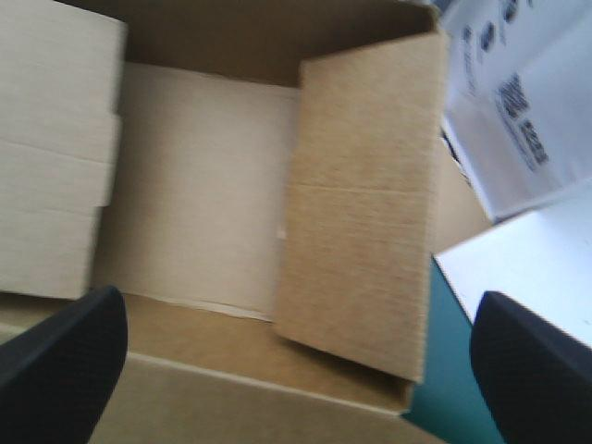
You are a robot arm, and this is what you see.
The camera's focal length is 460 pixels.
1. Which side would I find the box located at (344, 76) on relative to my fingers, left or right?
right
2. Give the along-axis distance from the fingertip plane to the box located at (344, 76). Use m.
0.182
